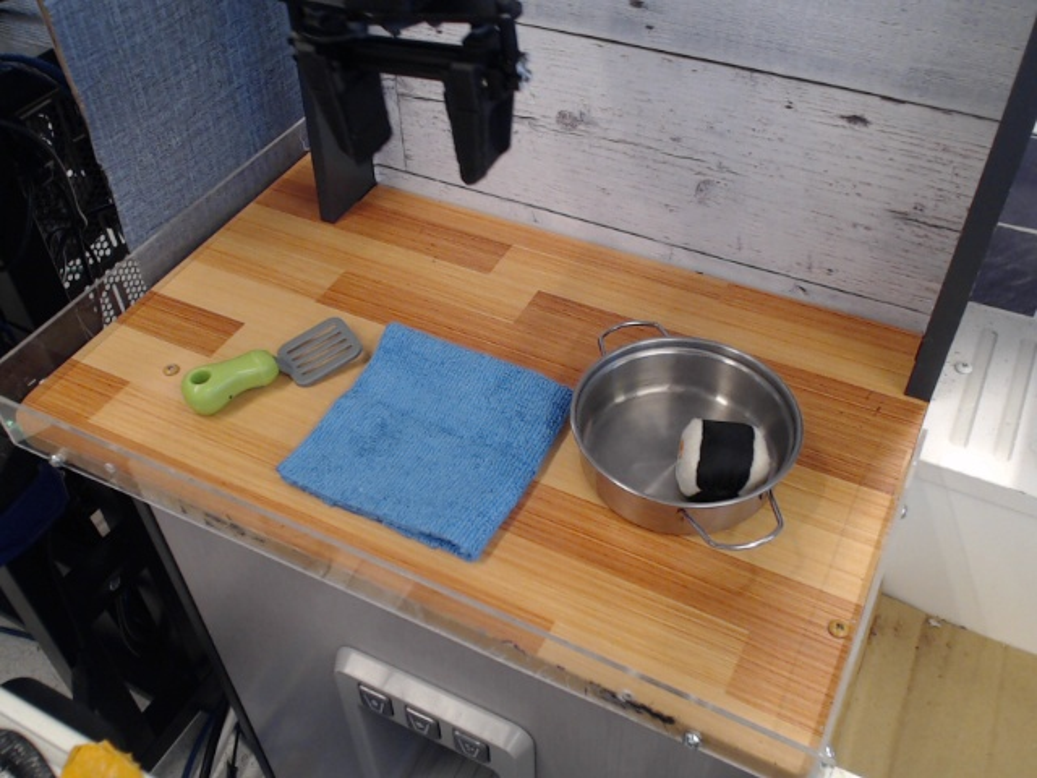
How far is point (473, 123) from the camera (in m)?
0.356
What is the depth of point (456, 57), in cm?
34.5
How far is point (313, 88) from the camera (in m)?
0.382
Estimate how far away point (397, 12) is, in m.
0.342
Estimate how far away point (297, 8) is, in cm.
37.4
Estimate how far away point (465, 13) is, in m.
0.335
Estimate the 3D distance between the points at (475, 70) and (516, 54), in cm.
1.7
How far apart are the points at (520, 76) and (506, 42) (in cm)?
1.3
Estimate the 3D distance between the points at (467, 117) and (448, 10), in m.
0.037
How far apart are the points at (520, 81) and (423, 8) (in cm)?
4.2
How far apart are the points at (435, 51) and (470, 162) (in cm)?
4.2
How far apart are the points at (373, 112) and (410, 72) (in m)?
0.041
